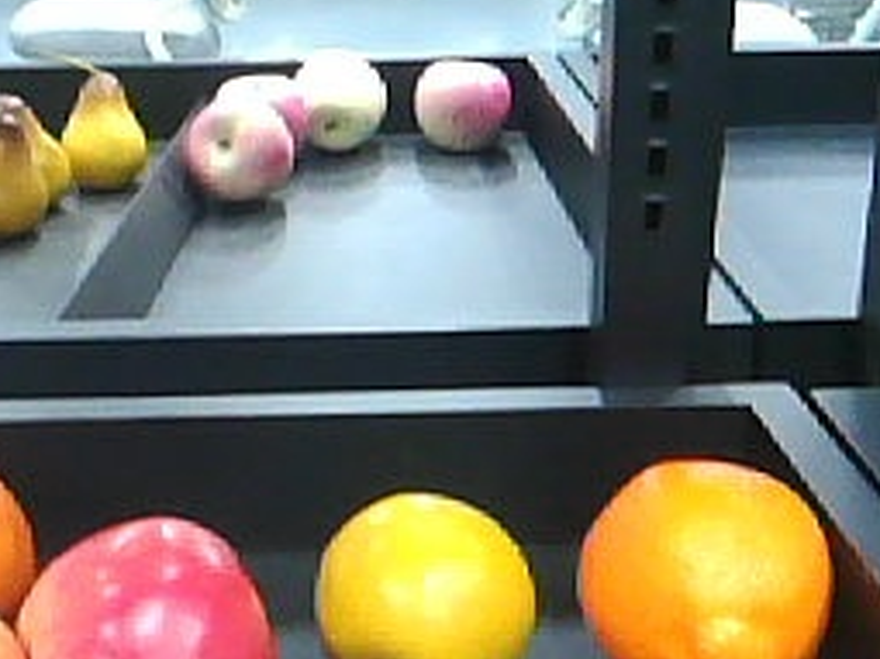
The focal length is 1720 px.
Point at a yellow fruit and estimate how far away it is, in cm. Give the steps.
Pixel: (426, 605)
Opposite edges: (315, 607), (536, 607)
Span in pixels = 536 - 315 = 221 px
Physical span ≈ 8.3 cm
Depth = focal length * physical span / span in pixels = 1720 * 8.3 / 221 = 64.6 cm
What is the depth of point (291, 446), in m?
0.816
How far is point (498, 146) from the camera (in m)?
1.588
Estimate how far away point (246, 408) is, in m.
0.827
